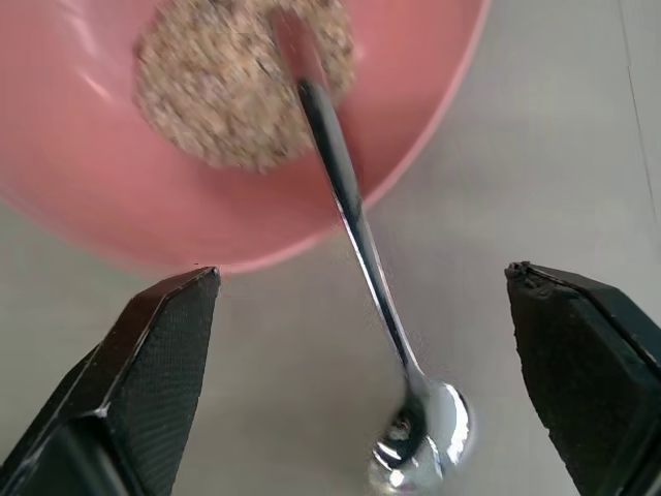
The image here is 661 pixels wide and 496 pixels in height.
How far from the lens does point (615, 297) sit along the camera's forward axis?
0.073 m

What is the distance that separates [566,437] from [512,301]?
31mm

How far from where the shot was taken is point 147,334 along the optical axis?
0.213ft

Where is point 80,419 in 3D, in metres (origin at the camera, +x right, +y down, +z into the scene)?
(-0.034, 0.024, 0.055)

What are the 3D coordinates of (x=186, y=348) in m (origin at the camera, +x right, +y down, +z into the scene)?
(-0.027, 0.020, 0.078)

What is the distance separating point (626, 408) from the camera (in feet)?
0.198

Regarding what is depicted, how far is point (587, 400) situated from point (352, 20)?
4.96 inches

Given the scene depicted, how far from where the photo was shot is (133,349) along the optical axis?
0.204ft

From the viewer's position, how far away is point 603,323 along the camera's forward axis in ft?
0.221

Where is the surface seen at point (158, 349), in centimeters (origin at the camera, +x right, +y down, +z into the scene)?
(-2.8, 1.7, 6.7)

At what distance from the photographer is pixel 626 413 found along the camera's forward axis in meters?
0.060

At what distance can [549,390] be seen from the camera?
8.0cm

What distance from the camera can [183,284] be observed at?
3.26 inches

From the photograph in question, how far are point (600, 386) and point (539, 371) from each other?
0.062ft

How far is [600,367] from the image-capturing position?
0.065 metres

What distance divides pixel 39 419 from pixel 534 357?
0.295 feet

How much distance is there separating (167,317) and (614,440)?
0.075 metres

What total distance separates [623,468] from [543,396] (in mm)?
21
